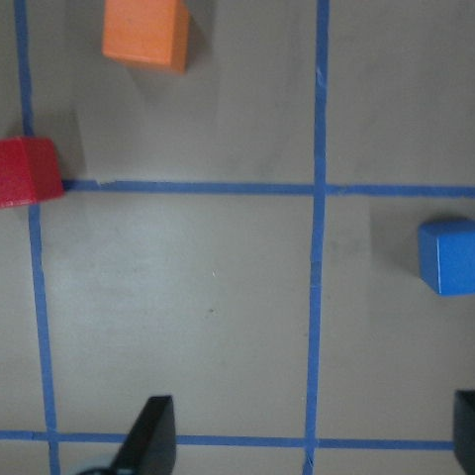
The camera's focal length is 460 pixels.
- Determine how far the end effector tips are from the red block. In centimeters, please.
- 29.7cm
